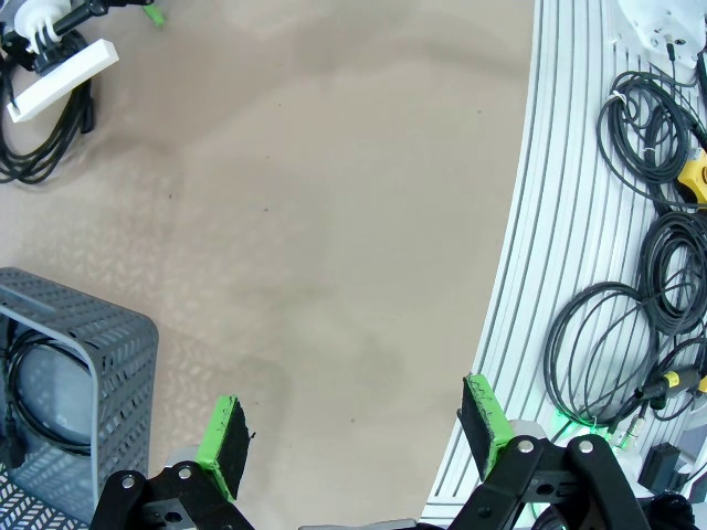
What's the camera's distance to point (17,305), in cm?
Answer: 21.0
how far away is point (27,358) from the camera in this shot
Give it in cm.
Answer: 30.4
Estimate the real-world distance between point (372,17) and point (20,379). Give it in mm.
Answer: 504
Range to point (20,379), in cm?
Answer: 30.5
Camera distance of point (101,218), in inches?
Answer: 12.0
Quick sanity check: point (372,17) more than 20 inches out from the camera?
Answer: no
